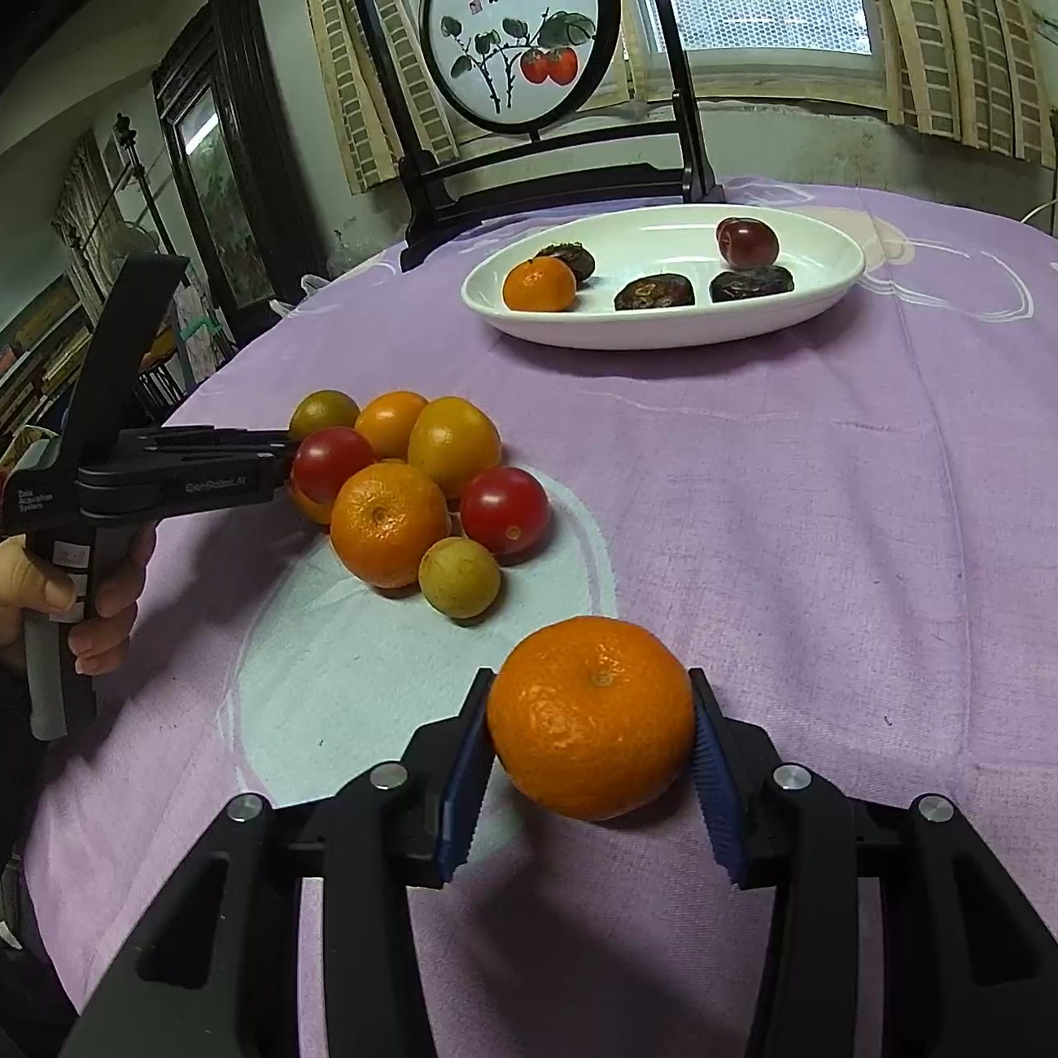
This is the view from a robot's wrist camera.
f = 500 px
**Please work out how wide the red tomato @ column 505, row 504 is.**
About 2.9 cm.

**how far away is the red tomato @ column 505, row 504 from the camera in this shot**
About 15.6 cm.

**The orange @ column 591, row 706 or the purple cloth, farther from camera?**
The purple cloth.

